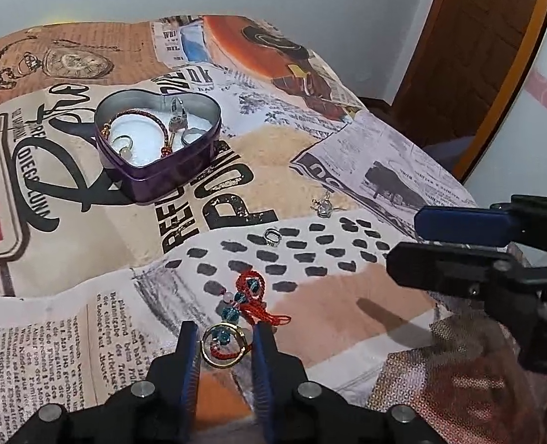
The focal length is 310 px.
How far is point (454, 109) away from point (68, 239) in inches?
83.24

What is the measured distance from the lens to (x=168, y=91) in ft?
0.981

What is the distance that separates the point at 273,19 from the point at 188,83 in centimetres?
130.8

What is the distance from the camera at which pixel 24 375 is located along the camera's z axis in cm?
9.4

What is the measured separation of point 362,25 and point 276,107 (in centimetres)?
174.6

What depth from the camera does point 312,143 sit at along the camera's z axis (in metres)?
0.272

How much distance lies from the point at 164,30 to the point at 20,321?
71.5 centimetres

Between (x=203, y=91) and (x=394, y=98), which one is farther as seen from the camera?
(x=394, y=98)

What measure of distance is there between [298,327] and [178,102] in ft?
0.666

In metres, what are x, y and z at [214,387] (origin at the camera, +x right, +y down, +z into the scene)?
(-0.021, 0.061, 0.101)

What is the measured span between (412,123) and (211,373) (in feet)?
7.374

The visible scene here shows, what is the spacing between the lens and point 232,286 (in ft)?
0.460

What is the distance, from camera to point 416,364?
0.115 m

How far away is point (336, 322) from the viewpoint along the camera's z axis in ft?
0.441

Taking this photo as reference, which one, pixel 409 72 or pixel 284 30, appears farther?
pixel 409 72

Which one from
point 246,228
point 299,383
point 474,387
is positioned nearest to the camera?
point 299,383

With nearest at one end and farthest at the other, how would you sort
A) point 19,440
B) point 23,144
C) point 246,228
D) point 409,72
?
1. point 19,440
2. point 246,228
3. point 23,144
4. point 409,72

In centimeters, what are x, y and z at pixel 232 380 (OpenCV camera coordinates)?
(-1.4, 6.0, 10.4)

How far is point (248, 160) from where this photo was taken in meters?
0.215

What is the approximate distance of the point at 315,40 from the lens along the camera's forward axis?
1522 mm

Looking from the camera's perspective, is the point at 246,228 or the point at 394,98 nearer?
the point at 246,228

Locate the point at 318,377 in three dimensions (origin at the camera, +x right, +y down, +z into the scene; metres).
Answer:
(0.020, 0.061, 0.110)

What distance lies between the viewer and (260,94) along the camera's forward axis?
389 mm
